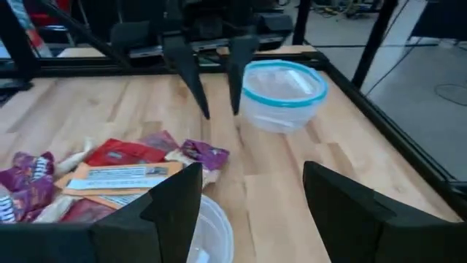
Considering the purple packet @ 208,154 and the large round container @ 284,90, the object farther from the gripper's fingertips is the large round container.
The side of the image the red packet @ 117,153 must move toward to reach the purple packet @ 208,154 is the right.
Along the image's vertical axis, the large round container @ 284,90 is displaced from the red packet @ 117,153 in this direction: up.
